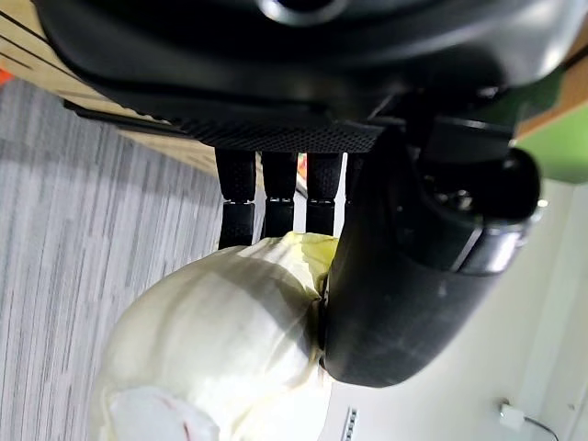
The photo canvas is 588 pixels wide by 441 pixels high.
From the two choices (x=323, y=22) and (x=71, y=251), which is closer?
(x=323, y=22)

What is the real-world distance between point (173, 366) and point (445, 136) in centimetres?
8.2

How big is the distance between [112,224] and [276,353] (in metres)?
1.09

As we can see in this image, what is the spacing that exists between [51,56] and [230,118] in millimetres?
561

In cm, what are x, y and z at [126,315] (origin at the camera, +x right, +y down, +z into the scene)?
(-5.7, 2.6, 8.7)

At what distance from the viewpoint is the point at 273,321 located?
82 mm

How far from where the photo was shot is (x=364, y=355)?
0.07 m

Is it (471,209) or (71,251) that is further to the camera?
(71,251)

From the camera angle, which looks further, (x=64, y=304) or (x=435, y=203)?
(x=64, y=304)

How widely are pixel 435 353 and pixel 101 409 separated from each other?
0.314ft

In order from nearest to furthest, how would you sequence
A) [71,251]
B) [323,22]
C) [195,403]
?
[323,22], [195,403], [71,251]

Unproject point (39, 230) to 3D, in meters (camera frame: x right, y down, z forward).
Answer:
(-0.702, -0.009, 0.719)

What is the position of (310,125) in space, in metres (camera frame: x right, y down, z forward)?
(0.000, -0.024, 0.061)

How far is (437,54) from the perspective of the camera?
1.64 inches

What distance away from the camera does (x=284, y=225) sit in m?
0.16

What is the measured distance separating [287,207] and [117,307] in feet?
3.81

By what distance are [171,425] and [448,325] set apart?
7.2cm

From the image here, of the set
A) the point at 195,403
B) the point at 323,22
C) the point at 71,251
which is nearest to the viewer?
the point at 323,22

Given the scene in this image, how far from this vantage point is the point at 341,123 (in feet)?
0.22

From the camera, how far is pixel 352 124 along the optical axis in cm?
6.8

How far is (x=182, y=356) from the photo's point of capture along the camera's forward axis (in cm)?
7.3

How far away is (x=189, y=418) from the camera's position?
7.0 centimetres

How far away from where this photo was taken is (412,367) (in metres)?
0.07
